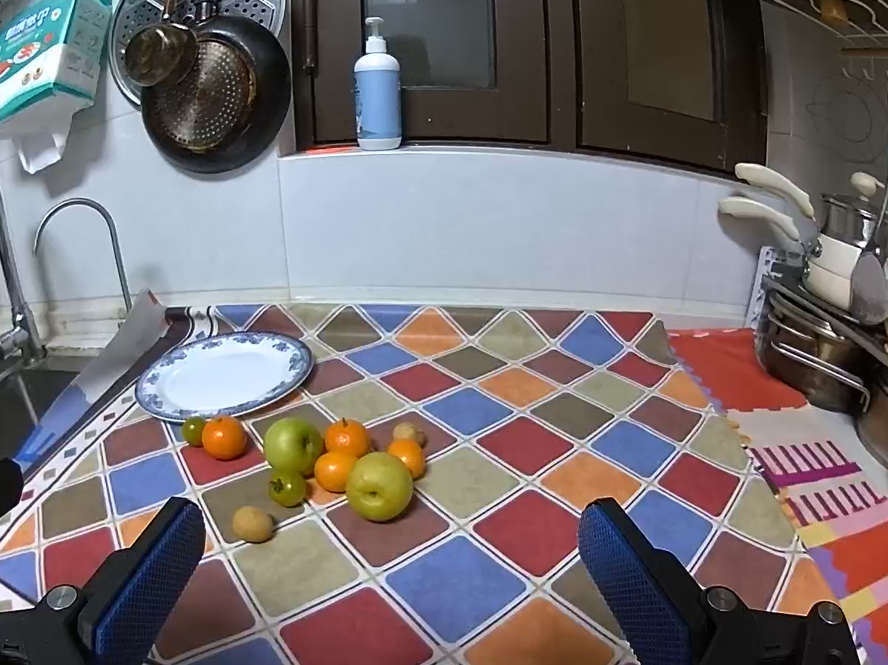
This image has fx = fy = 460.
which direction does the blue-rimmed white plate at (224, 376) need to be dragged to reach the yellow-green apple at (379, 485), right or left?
right
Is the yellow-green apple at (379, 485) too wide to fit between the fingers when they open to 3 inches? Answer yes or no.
No.
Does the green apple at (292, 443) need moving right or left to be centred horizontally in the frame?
right
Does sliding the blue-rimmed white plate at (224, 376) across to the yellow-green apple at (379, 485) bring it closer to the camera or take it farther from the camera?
closer
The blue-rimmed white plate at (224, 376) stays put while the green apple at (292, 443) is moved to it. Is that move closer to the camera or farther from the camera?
farther
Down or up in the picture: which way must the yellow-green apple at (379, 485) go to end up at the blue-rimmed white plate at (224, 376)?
up
